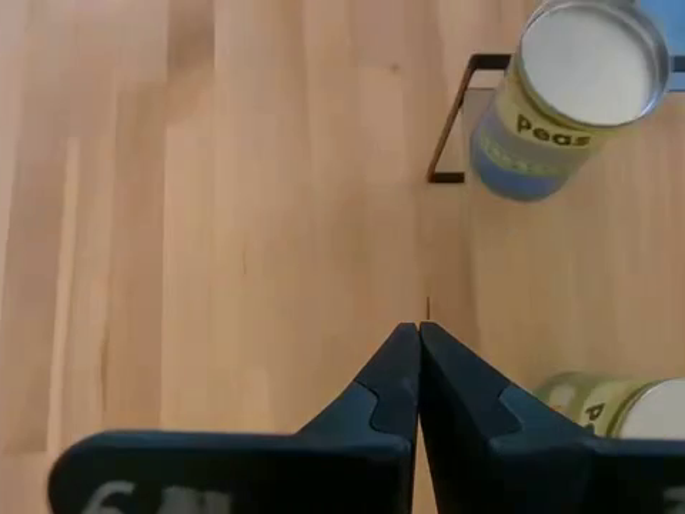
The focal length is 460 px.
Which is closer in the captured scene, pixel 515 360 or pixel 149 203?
pixel 515 360

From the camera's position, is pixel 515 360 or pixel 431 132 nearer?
pixel 515 360

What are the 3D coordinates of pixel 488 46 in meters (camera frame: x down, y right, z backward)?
(-0.223, 0.155, -0.481)

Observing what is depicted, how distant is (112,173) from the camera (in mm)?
455

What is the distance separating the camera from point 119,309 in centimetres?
42.4

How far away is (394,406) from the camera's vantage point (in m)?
0.065

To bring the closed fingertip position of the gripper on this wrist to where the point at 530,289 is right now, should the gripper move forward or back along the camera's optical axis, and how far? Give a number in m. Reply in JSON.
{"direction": "forward", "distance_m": 0.164}

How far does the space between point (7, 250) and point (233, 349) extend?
229mm

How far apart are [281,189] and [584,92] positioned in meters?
0.298

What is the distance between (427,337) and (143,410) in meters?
0.379

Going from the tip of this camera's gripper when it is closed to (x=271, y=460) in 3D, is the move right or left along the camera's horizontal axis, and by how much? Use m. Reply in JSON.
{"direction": "left", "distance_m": 0.022}

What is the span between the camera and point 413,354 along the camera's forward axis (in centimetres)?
8.4

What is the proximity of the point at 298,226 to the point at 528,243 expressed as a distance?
0.733 ft

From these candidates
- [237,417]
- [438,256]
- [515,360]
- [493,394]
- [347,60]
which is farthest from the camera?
[347,60]

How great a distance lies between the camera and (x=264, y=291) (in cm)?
42.5

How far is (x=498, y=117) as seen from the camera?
239mm

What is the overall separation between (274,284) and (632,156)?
0.301 meters

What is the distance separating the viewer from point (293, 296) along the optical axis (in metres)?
0.423

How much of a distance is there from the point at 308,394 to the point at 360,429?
0.359m

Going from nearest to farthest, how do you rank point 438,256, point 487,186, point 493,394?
point 493,394
point 487,186
point 438,256

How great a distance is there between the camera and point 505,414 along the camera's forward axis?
6.2 centimetres

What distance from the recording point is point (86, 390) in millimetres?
408

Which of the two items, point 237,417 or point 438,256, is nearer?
point 237,417

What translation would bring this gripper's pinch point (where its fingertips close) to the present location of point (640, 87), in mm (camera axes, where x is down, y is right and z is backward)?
(-96, 117, -90)

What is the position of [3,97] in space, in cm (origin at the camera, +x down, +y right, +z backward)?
(-15.7, -33.5, -47.5)

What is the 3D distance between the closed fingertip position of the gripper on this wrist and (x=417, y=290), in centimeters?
31.8

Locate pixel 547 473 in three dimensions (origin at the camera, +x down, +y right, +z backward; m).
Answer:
(0.020, 0.019, -0.042)
